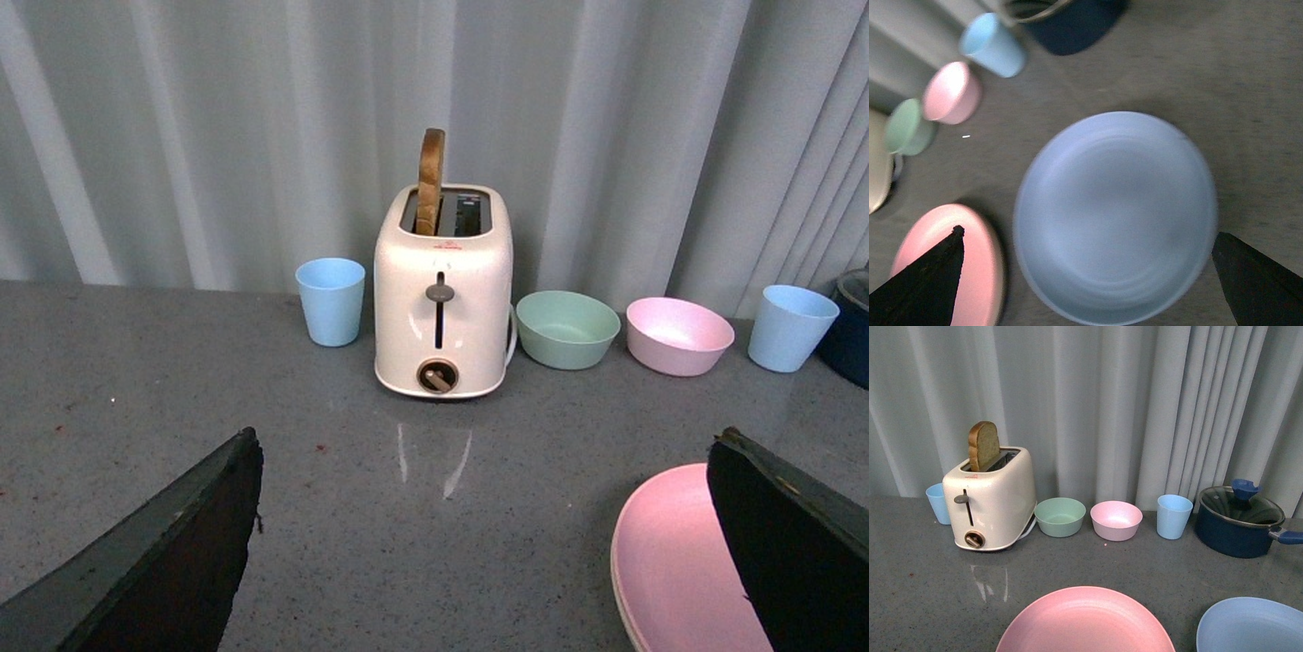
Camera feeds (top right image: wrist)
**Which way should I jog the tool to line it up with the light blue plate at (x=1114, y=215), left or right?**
right

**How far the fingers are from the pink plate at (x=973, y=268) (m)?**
about 0.348 m

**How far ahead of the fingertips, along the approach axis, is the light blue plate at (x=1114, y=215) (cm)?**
about 18.4 cm

